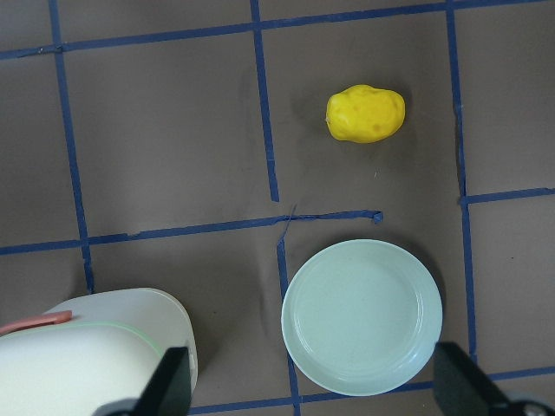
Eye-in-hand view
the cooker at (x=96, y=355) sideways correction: left: 16.7 centimetres
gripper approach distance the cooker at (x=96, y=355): 17.1 centimetres
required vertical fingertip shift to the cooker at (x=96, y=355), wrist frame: down: 8.7 centimetres
